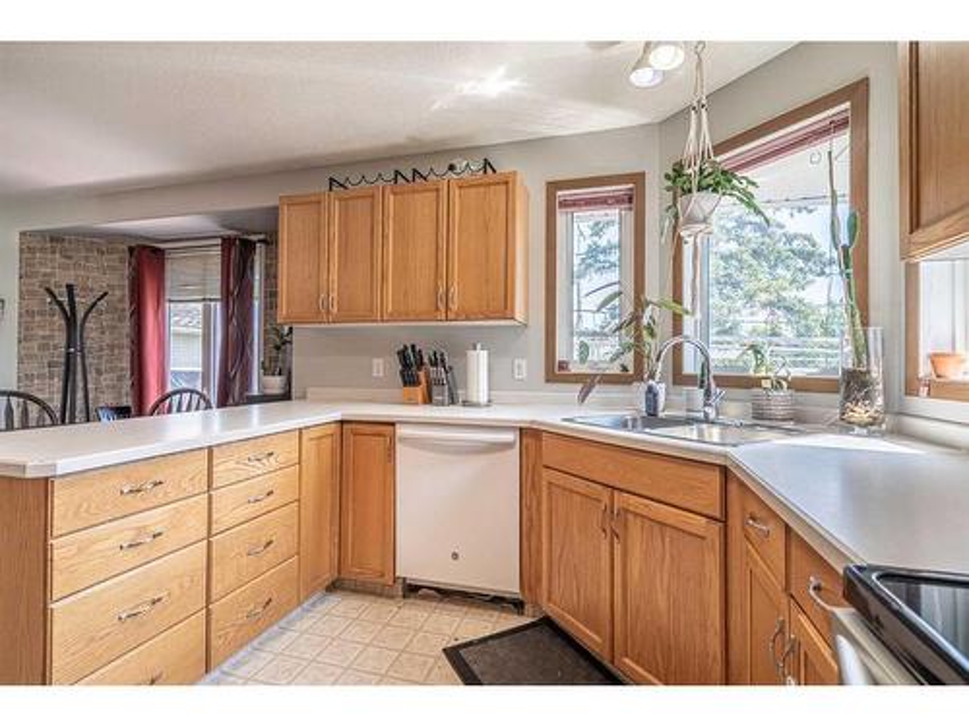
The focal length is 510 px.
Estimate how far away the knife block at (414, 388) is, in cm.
278.9
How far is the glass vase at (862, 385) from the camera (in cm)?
160.4
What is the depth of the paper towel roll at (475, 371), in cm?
264.5
